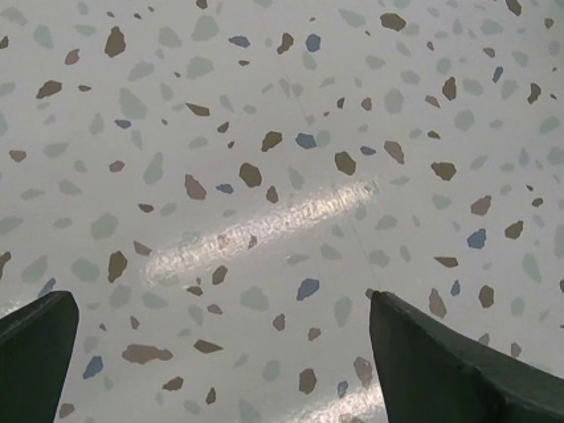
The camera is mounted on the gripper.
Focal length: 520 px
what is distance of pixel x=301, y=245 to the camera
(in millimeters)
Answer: about 361 millimeters
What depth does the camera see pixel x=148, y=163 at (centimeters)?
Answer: about 35.2 centimeters
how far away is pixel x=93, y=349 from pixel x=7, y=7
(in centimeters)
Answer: about 25.0 centimeters
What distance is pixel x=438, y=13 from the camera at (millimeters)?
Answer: about 430 millimeters
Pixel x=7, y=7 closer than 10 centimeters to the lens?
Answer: no
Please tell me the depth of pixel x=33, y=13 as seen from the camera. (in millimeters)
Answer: about 360 millimeters
